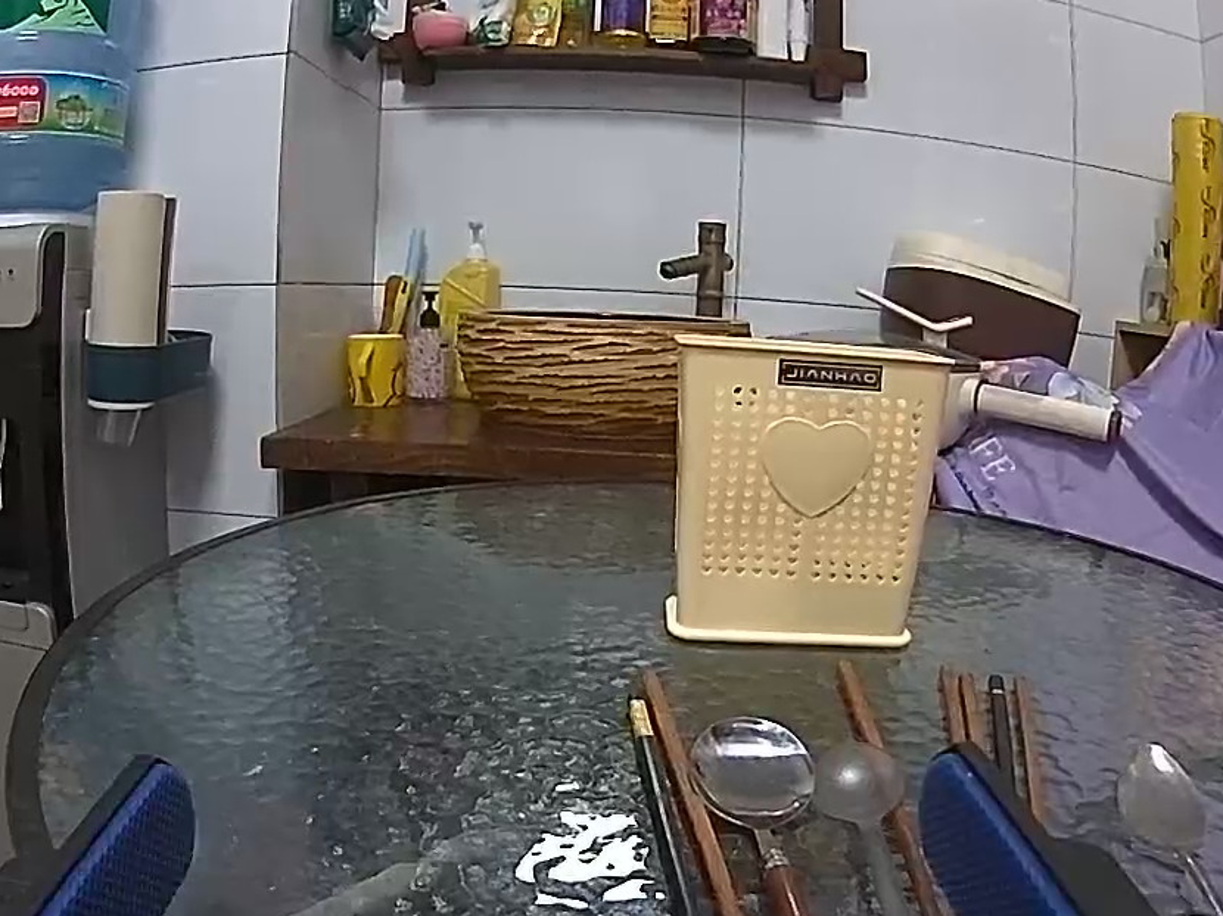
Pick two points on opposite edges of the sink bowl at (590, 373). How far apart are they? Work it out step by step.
Actual size ≈ 14.0 cm
Edges: (600, 433), (604, 313)
Apparent size = √((604 − 600)² + (433 − 313)²) = 120 px
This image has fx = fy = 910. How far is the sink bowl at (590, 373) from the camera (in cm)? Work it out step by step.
Depth = focal length × actual size ÷ apparent size = 910 × 14.0 ÷ 120 = 106.2 cm
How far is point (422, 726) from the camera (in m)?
0.370
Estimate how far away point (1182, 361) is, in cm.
108.9
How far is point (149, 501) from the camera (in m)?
1.090
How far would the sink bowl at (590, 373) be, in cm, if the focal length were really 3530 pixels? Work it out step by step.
Depth = focal length × actual size ÷ apparent size = 3530 × 14.0 ÷ 120 = 411.8 cm
